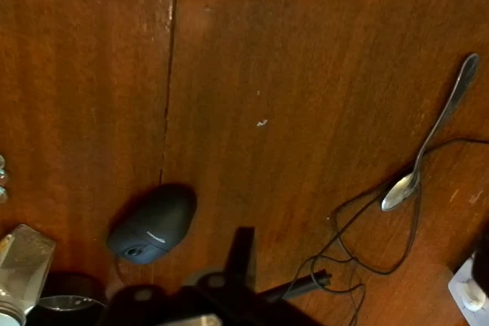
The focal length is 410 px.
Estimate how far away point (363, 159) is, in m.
0.454
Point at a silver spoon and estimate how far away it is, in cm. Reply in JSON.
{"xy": [403, 188], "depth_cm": 48.6}
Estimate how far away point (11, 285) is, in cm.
36.1
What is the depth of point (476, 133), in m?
0.468
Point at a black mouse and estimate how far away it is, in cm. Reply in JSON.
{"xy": [151, 230], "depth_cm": 39.1}
